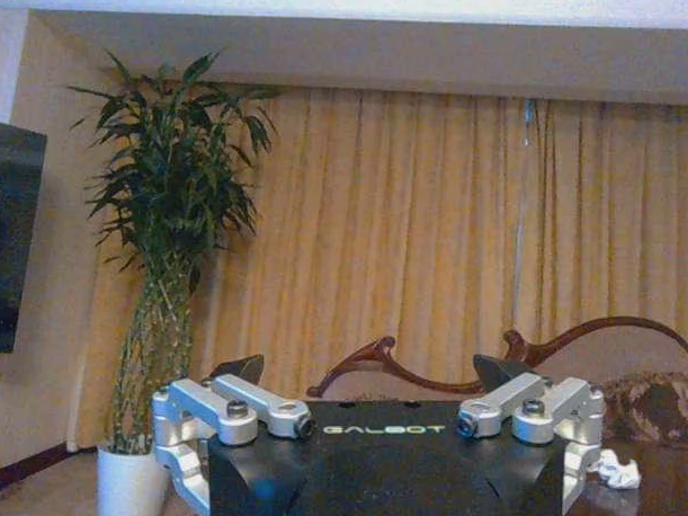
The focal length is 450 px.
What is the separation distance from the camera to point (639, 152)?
254.2cm

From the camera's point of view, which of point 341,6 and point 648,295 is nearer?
point 341,6

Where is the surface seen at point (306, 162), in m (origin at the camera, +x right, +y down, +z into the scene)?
(-0.224, -0.576, 2.683)

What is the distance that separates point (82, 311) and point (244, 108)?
60.66 inches

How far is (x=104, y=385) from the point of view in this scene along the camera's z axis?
259.9 centimetres

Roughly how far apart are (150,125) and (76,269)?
112.4cm

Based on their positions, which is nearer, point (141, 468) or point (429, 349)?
point (141, 468)

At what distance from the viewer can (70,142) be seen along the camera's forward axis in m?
2.402

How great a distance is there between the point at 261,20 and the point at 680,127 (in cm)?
241.5

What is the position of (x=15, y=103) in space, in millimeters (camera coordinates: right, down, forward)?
(-1520, -717, 2046)

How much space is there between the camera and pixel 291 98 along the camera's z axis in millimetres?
2741

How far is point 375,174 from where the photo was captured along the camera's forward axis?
263.6 centimetres

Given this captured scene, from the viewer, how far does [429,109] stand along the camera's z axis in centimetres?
266.0

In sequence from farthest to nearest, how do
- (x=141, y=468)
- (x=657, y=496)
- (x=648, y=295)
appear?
(x=648, y=295) → (x=141, y=468) → (x=657, y=496)

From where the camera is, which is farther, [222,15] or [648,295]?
[648,295]

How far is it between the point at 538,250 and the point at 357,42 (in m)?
1.486

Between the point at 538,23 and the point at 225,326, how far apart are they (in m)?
2.185

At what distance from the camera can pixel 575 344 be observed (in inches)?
75.90

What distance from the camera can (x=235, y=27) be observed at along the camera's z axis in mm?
2077

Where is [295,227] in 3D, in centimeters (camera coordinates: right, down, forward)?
(-28.7, -18.4, 263.8)

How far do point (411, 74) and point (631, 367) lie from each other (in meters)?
1.769

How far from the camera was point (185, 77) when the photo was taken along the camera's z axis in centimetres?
193.8

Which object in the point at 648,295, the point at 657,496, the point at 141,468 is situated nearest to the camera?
the point at 657,496
